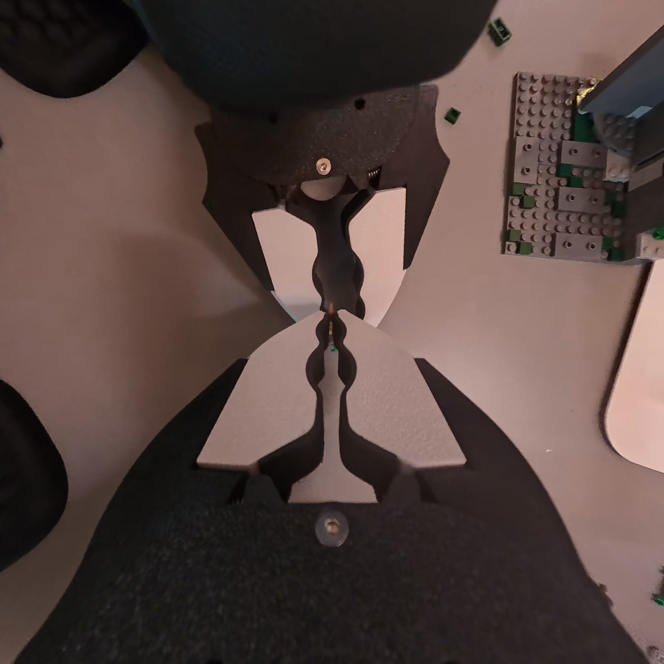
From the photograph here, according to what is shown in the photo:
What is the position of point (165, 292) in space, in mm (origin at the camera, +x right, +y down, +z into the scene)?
(-114, -27, 190)

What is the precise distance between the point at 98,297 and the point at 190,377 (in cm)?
8.2

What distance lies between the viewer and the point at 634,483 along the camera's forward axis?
196 mm

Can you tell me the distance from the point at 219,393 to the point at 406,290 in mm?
149

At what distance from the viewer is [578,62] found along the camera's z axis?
7.84 inches

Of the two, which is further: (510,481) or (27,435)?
(27,435)

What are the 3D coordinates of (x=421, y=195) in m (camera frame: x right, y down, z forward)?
(0.039, -0.059, 0.120)

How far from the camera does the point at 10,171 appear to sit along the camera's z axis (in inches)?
7.41

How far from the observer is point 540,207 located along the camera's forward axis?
19.4cm

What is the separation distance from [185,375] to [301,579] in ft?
0.573

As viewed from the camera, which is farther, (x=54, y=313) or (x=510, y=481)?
(x=54, y=313)

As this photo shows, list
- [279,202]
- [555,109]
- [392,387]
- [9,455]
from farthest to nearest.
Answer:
[555,109], [9,455], [279,202], [392,387]

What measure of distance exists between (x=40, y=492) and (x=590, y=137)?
431 mm

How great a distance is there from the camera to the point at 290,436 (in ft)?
0.229

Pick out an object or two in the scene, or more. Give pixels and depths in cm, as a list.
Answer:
- partly studded grey baseplate (538, 172): 19.4 cm

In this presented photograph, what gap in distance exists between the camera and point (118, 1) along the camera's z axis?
0.175 meters

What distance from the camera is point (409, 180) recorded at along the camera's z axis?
0.116 meters

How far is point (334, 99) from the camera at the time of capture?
94 mm
